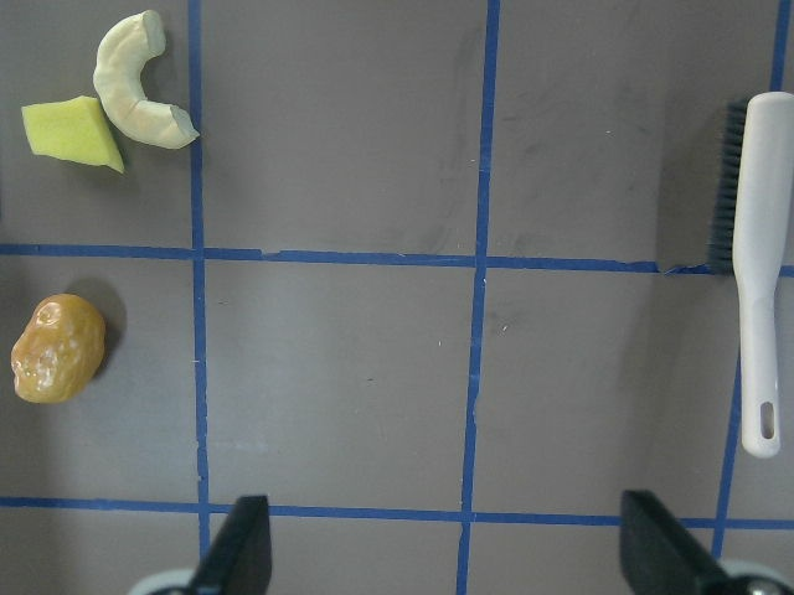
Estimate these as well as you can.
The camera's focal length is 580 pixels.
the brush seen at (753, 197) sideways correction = right: 0.253 meters
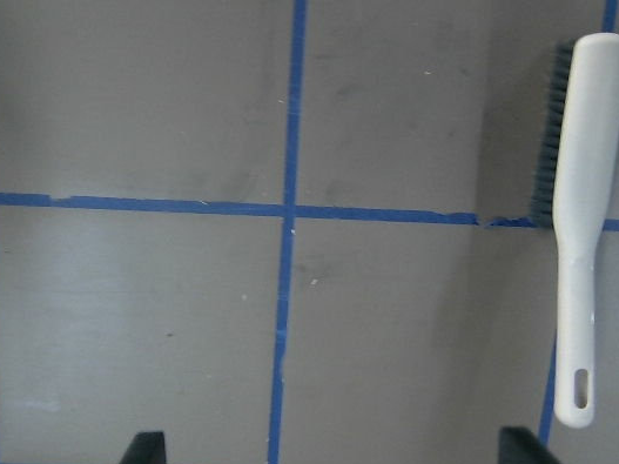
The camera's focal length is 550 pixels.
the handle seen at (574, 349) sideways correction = right: 0.188 meters
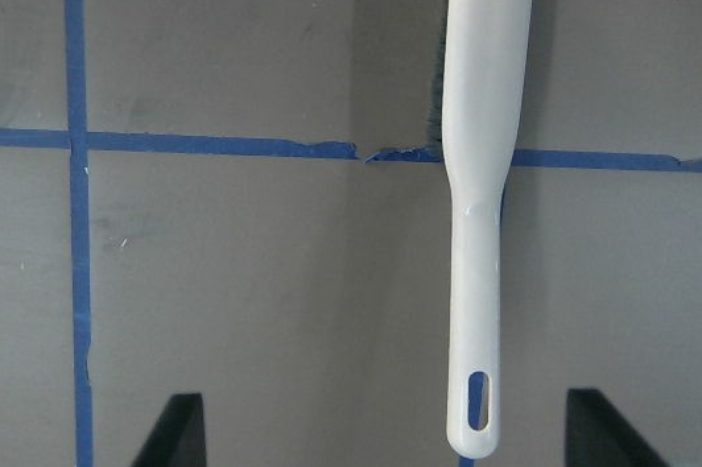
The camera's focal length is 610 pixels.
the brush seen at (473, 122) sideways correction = right: 0.052 meters
